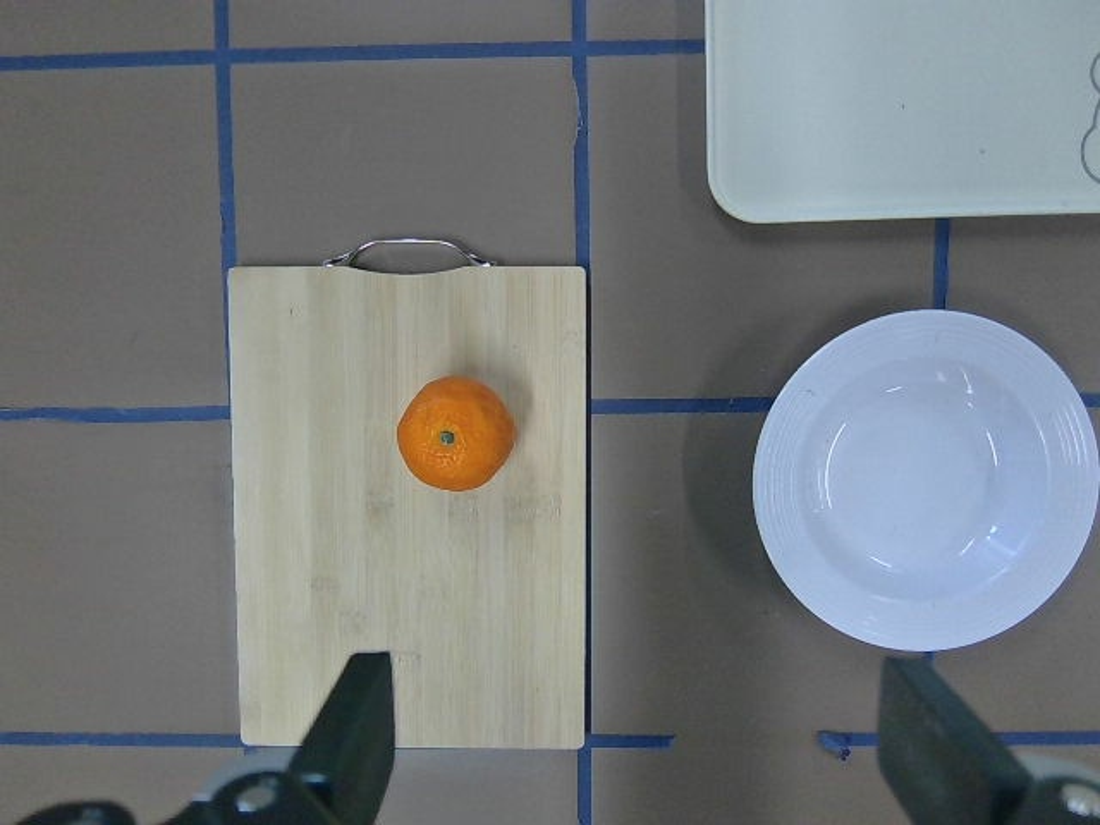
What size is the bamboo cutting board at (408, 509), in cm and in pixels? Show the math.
True size ≈ 32.7 cm
Edges: (408, 275), (408, 745)
Size in pixels = 745 - 275 = 470 px
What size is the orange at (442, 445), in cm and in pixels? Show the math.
True size ≈ 7.0 cm
Edges: (414, 474), (494, 394)
Size in pixels = sqrt((494 - 414)^2 + (474 - 394)^2) = 113 px
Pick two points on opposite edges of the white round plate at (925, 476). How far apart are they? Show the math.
True size ≈ 22.1 cm
Edges: (803, 602), (1048, 358)
Size in pixels = sqrt((1048 - 803)^2 + (602 - 358)^2) = 346 px
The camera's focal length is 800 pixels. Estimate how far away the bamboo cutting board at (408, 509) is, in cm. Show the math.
Depth = focal length * true size / size in pixels = 800 * 32.7 / 470 = 55.7 cm
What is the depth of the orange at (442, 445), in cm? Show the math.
Depth = focal length * true size / size in pixels = 800 * 7.0 / 113 = 49.6 cm
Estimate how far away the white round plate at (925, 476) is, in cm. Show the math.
Depth = focal length * true size / size in pixels = 800 * 22.1 / 346 = 51.1 cm
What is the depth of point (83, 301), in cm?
55.3
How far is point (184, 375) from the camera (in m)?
0.555
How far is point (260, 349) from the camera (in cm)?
54.4
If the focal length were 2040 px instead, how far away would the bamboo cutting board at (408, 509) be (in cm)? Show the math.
Depth = focal length * true size / size in pixels = 2040 * 32.7 / 470 = 141.9 cm
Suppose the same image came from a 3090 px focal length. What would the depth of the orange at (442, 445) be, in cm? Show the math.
Depth = focal length * true size / size in pixels = 3090 * 7.0 / 113 = 191.4 cm
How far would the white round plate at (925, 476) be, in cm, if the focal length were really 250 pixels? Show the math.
Depth = focal length * true size / size in pixels = 250 * 22.1 / 346 = 16.0 cm
